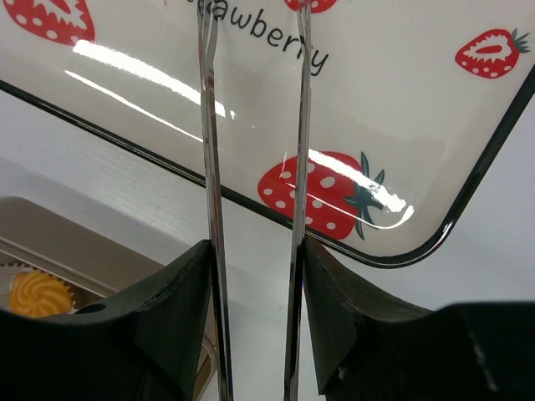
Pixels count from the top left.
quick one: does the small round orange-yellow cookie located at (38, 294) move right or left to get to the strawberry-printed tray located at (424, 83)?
right
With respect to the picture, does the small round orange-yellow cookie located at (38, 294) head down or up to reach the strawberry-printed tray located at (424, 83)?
up
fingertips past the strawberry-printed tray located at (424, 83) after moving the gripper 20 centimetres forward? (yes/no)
yes
